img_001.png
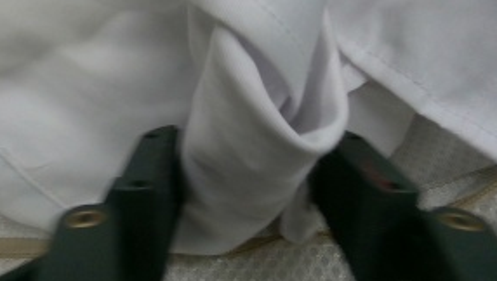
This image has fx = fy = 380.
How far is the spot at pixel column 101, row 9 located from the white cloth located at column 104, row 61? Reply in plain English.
The real-world distance between the spot at pixel column 101, row 9 and the white cloth located at column 104, row 61 is approximately 1.7 centimeters.
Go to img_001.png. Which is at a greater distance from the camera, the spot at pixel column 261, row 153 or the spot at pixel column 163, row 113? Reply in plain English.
Checking the spot at pixel column 261, row 153 against the spot at pixel column 163, row 113, the farther from the camera turns out to be the spot at pixel column 163, row 113.
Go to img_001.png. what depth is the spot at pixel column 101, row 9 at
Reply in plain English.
The distance between the lens and the spot at pixel column 101, row 9 is 11.8 centimeters.
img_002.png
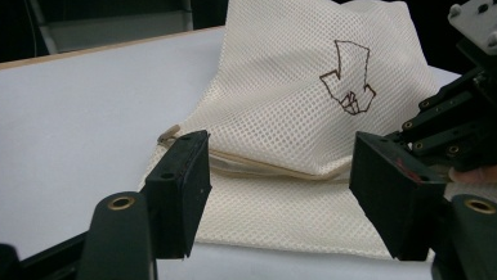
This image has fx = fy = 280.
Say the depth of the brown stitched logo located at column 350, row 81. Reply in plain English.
From where the picture was taken, the brown stitched logo located at column 350, row 81 is about 23.0 centimeters away.
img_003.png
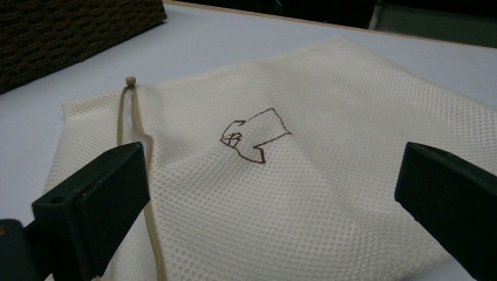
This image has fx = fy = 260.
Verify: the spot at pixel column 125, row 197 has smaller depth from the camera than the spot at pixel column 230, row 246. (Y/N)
Y
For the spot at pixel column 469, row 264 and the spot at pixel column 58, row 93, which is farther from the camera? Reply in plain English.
Between the spot at pixel column 469, row 264 and the spot at pixel column 58, row 93, the more distant from the lens is the spot at pixel column 58, row 93.
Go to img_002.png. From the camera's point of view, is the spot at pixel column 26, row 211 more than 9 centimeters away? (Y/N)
Y
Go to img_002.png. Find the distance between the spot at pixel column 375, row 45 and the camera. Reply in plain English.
Measured from the camera, the spot at pixel column 375, row 45 is 24.6 centimeters away.
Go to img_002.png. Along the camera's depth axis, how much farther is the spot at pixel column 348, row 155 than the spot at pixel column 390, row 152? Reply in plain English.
The additional distance from the camera to the spot at pixel column 348, row 155, beyond the spot at pixel column 390, row 152, is 14.5 centimeters.
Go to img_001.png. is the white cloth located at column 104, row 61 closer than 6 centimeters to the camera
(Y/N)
N
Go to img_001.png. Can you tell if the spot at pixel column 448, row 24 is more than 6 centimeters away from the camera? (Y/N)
Y
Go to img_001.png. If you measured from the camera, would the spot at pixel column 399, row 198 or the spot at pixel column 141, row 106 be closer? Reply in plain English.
Of the spot at pixel column 399, row 198 and the spot at pixel column 141, row 106, the one in front from the camera's view is the spot at pixel column 399, row 198.
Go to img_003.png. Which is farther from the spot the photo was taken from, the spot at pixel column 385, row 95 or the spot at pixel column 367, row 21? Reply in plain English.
Of the pair the spot at pixel column 385, row 95 and the spot at pixel column 367, row 21, the one farther out is the spot at pixel column 367, row 21.
